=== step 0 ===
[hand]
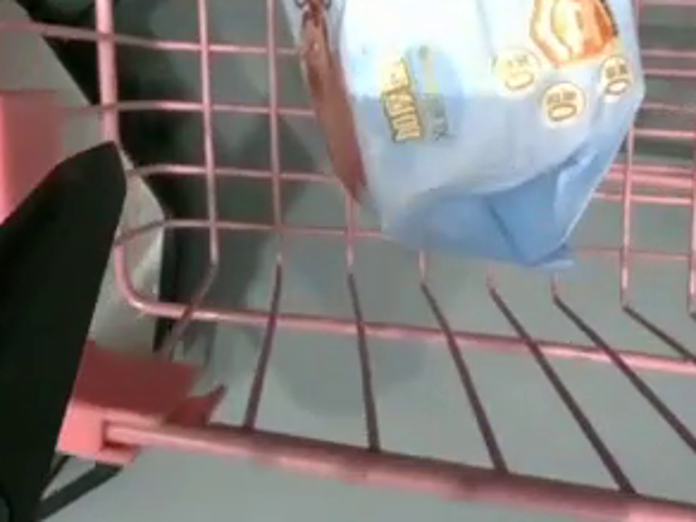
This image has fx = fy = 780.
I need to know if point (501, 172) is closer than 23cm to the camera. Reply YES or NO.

YES

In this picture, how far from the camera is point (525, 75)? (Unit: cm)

16.9cm from the camera.

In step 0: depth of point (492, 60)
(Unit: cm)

About 16.8cm.

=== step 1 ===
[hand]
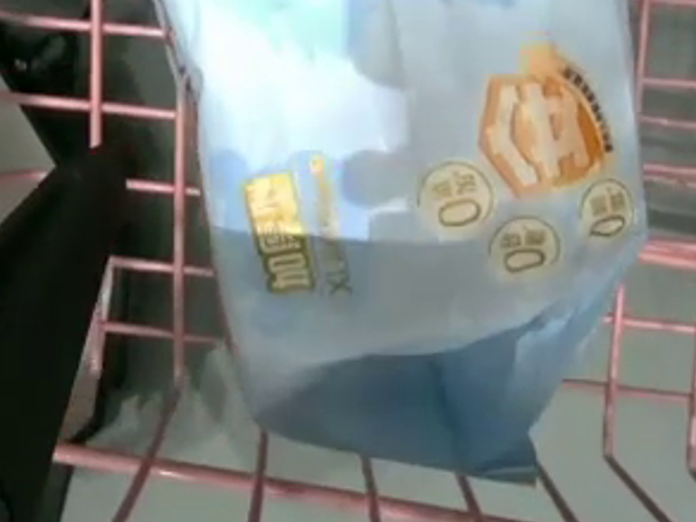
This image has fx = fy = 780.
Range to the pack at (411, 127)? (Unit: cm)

It's about 11.4cm away.

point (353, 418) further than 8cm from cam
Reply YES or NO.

YES

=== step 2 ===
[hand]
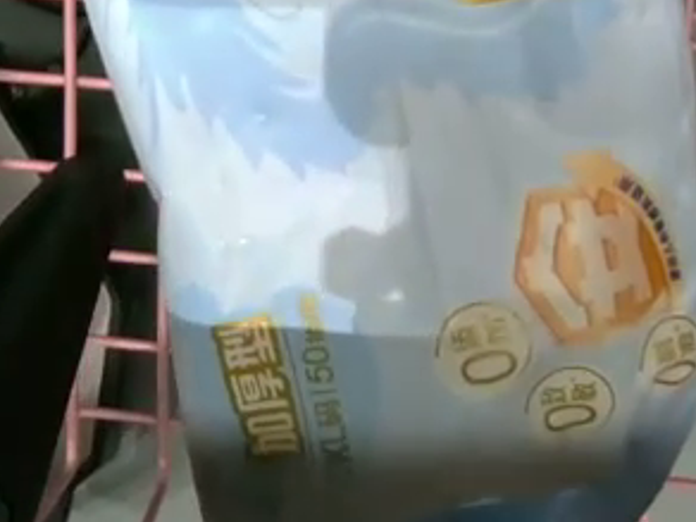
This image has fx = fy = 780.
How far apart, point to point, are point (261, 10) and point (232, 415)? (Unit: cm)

About 5.1cm apart.

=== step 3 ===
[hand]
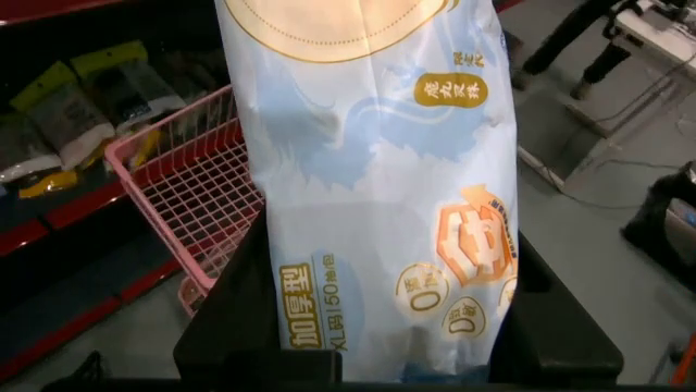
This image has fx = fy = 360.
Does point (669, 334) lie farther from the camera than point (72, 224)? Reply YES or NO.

YES

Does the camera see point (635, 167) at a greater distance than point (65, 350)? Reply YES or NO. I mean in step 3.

YES

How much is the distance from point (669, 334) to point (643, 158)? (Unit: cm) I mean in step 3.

Just about 103.9cm.

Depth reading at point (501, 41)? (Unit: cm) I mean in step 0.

About 16.7cm from the camera.

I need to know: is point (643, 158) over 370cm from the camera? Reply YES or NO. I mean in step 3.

NO

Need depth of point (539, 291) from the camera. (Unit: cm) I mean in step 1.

I'd say 12.1cm.

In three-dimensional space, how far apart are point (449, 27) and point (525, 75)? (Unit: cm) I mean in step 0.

Close to 2.0cm.

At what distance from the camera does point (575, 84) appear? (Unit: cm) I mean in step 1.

Around 11.7cm.

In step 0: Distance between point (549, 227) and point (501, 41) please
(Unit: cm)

They're about 4.6cm apart.

